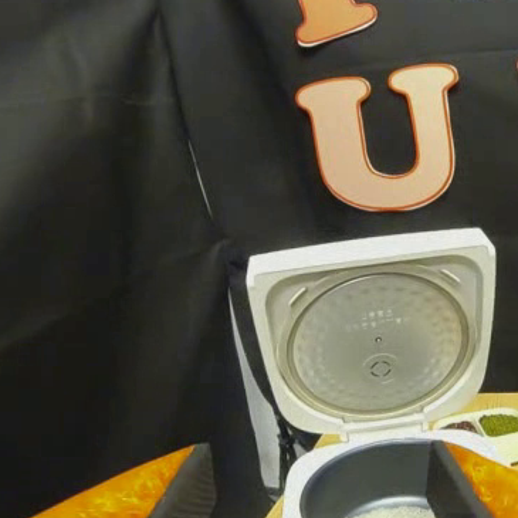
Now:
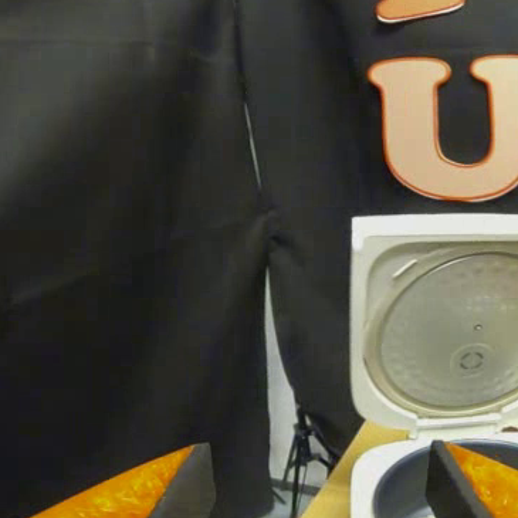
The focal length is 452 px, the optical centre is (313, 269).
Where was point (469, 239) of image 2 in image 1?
[352, 264]
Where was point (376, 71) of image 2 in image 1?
[303, 95]
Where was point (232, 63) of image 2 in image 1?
[169, 101]
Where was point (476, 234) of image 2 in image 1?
[359, 259]
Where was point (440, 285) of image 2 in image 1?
[333, 307]
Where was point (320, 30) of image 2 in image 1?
[249, 59]
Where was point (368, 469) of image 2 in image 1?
[299, 470]
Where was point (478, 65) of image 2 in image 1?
[396, 78]
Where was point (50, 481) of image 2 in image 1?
[49, 502]
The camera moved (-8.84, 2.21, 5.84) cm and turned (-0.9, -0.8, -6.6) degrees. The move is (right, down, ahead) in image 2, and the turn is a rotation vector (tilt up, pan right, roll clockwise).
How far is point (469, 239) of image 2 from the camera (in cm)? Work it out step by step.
In image 1: (352, 264)
Lens distortion: too large to triangulate
Estimated depth ~ 35.1 cm
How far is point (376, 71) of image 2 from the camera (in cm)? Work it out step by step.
In image 1: (303, 95)
Lens distortion: too large to triangulate
Estimated depth ~ 81.8 cm
